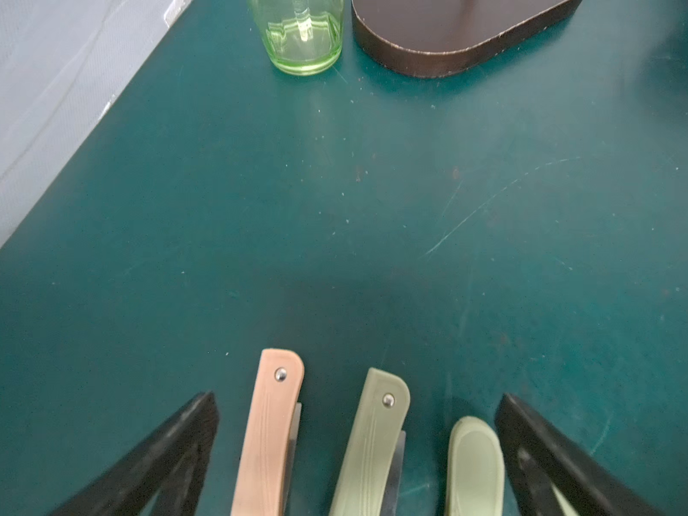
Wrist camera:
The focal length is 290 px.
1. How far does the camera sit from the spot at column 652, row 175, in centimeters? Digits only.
16.8
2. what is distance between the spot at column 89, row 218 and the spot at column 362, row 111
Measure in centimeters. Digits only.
18.5
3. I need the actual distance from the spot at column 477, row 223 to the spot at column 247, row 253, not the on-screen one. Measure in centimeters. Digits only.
13.4
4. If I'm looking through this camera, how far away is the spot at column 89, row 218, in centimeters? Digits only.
18.5
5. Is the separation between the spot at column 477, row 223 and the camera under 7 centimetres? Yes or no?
No.
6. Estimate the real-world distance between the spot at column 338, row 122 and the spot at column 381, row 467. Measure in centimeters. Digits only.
18.8
